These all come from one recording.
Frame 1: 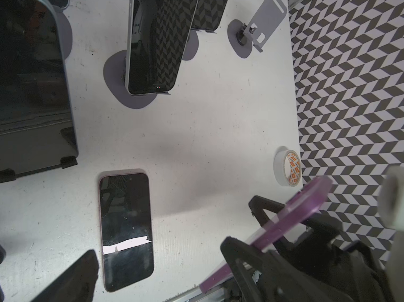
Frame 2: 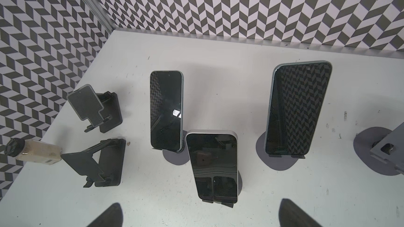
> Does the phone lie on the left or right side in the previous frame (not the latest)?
Left
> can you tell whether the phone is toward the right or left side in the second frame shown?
Right
